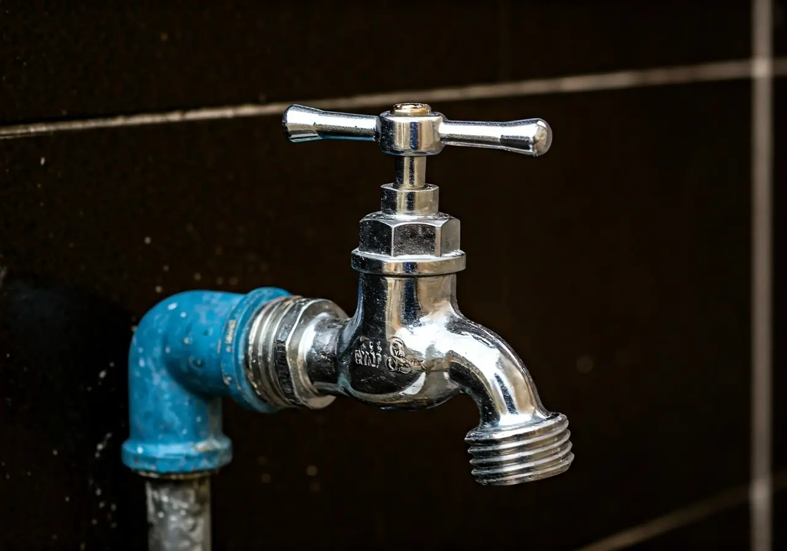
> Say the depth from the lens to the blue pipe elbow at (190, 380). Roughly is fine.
about 50 centimetres
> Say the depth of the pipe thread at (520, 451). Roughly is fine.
about 45 centimetres
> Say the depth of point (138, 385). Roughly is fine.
about 50 centimetres
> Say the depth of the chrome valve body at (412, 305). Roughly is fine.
about 46 centimetres
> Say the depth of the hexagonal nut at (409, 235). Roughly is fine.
about 46 centimetres
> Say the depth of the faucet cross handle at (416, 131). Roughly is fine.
about 45 centimetres
